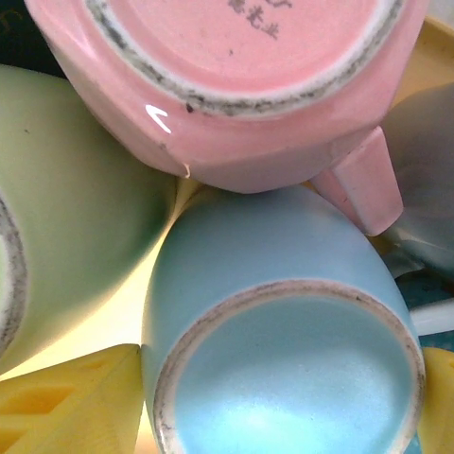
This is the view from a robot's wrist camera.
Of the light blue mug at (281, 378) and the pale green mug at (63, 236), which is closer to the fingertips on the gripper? The light blue mug.
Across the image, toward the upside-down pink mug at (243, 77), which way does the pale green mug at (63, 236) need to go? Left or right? Right.
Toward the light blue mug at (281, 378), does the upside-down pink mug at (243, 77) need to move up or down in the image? Down.
